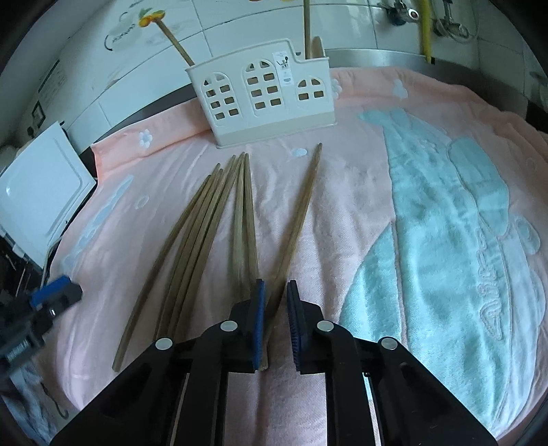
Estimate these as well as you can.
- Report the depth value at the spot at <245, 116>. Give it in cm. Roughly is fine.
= 27
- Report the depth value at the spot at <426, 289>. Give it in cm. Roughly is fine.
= 11
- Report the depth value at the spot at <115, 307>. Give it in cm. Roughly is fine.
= 15
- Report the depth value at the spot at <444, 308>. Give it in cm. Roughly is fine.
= 9
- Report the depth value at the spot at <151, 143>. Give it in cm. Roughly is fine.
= 40
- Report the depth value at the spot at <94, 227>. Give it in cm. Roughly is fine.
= 28
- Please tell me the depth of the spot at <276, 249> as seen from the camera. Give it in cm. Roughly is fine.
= 16
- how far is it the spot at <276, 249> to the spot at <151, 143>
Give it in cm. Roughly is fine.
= 43
